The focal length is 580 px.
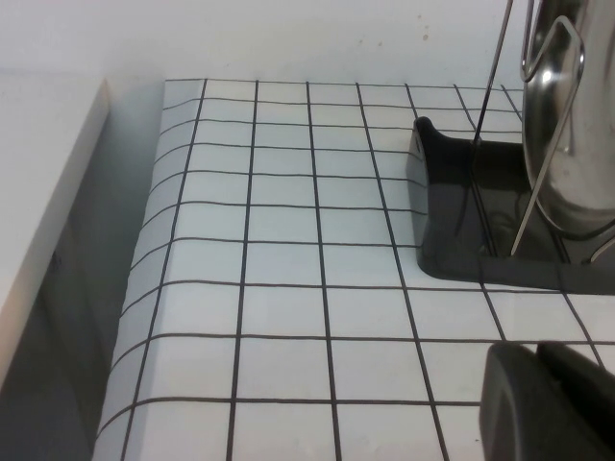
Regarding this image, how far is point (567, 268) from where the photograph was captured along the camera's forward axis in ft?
1.242

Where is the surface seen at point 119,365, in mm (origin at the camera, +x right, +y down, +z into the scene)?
(-102, 71, 325)

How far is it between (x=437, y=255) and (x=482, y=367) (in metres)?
0.080

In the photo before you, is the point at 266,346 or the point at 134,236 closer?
the point at 266,346

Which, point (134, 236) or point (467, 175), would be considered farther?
point (134, 236)

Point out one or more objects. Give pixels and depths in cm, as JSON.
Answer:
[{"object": "tray", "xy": [452, 221], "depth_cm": 42.3}]

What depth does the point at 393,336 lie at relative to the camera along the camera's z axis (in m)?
0.341

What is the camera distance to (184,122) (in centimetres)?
50.6

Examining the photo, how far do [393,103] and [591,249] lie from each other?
0.234 meters

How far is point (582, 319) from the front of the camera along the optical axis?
351 millimetres

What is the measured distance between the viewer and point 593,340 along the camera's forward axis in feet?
1.113

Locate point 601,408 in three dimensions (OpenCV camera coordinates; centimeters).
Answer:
(4.4, 2.5, 8.7)

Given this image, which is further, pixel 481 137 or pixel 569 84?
pixel 481 137

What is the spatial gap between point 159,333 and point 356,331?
114 mm

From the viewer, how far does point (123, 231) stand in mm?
676

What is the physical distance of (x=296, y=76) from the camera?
56.9cm

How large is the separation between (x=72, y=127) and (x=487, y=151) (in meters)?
0.341

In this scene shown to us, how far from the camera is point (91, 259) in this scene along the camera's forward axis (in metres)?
0.698
